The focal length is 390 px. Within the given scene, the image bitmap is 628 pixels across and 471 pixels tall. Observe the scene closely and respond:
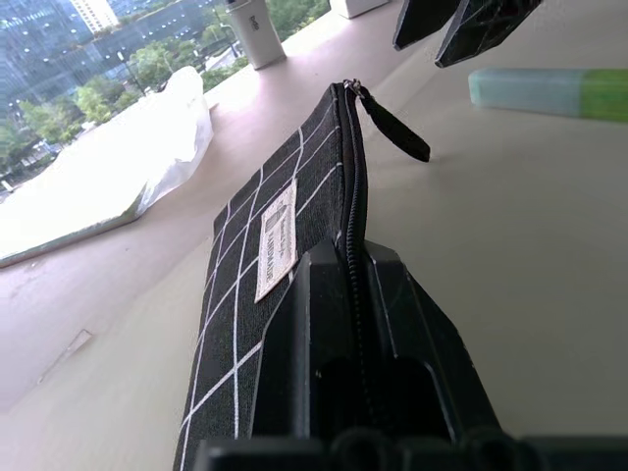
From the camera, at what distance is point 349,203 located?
4.06 inches

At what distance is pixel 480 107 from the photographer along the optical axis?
0.786 feet

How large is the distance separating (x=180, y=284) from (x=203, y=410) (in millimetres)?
102

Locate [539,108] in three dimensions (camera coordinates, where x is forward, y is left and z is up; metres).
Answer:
(0.205, -0.121, 0.068)

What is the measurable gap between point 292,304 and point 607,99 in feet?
0.626

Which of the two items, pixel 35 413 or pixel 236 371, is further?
pixel 35 413

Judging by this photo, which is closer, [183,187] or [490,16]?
[490,16]

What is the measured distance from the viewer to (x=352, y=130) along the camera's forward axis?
135 millimetres

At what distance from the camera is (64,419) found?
6.75 inches

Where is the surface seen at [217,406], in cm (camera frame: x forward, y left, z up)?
(12.1, 3.1, -5.5)

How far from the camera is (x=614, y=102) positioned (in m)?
0.175

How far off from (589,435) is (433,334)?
0.072 metres

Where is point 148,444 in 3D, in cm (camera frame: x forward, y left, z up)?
(14.2, 6.2, -7.9)

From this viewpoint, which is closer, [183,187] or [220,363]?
[220,363]

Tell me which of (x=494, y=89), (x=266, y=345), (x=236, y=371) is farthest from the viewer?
(x=494, y=89)

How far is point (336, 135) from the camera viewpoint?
5.35 inches

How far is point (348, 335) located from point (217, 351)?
0.310 ft

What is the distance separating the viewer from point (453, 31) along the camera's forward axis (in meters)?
0.170

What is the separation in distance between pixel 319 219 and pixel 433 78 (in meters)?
0.222

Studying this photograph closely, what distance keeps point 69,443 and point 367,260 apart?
161mm

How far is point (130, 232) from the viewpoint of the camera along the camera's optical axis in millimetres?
302

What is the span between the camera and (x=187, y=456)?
126mm

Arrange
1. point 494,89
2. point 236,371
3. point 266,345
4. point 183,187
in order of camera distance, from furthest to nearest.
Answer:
point 183,187 → point 494,89 → point 236,371 → point 266,345
